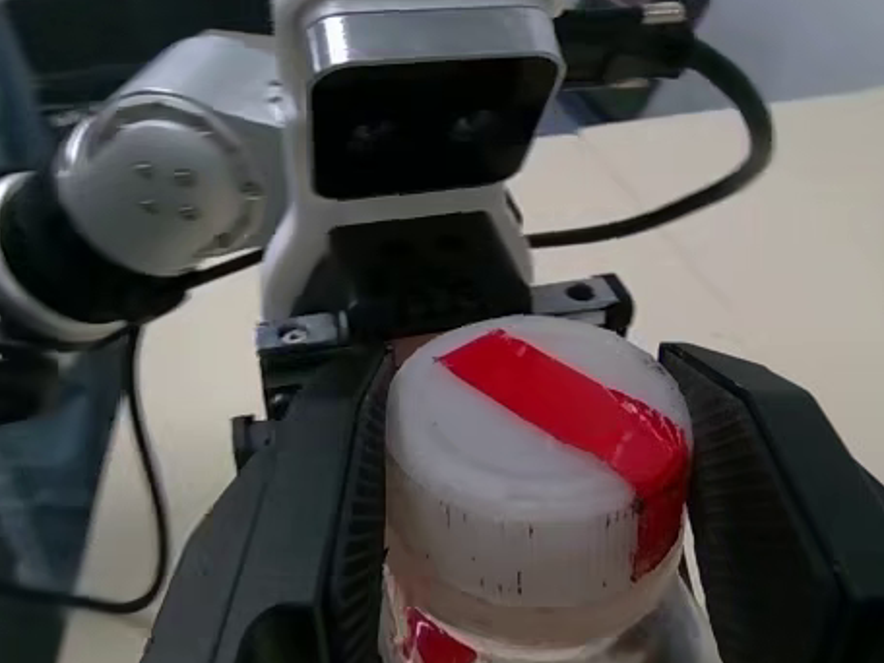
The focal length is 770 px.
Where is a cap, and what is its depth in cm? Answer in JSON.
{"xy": [541, 437], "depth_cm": 8.1}
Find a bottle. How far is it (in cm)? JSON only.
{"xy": [545, 634], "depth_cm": 8.1}
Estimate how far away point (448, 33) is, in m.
0.112
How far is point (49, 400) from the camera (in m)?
0.293
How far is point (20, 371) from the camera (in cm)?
27.3
